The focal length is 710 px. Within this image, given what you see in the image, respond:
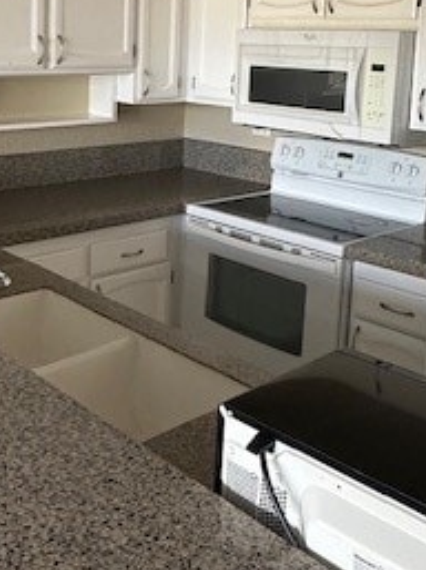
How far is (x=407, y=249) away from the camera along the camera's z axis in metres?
2.58

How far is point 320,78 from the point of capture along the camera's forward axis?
8.92 ft

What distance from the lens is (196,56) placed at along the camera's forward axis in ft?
10.5

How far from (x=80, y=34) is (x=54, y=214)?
0.76 meters

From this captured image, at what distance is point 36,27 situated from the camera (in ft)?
8.49

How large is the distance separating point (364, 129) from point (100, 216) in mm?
1065

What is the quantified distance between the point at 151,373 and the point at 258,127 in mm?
1674

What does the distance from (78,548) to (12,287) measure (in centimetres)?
121

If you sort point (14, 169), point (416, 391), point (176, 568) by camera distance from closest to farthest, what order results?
point (176, 568) → point (416, 391) → point (14, 169)

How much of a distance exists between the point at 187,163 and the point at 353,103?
1350 millimetres

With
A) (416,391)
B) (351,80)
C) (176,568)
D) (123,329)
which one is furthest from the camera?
(351,80)

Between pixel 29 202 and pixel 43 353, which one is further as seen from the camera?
pixel 29 202

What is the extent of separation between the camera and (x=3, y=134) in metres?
3.02

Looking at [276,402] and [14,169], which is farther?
[14,169]

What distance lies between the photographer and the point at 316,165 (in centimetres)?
310

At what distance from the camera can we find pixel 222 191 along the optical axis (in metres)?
3.35

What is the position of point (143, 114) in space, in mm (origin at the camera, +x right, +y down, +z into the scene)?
(-361, -894, 3588)

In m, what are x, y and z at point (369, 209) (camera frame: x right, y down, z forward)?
(0.63, -0.33, 2.99)

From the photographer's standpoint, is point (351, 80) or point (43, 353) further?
point (351, 80)

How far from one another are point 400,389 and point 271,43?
210 cm

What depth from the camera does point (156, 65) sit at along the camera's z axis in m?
3.11

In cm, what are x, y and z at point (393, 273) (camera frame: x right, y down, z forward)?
(60, -6, 253)

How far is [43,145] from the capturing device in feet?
10.5
